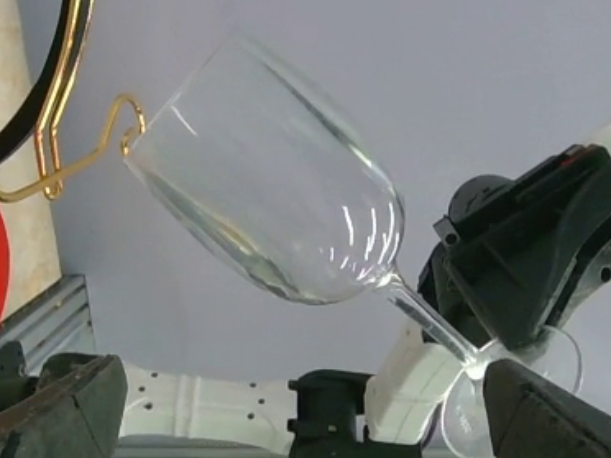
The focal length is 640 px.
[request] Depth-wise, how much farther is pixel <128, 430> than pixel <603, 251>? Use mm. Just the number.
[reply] 290
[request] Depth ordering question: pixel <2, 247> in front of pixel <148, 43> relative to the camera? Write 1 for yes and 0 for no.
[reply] 1
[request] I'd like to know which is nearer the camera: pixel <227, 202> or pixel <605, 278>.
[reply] pixel <227, 202>
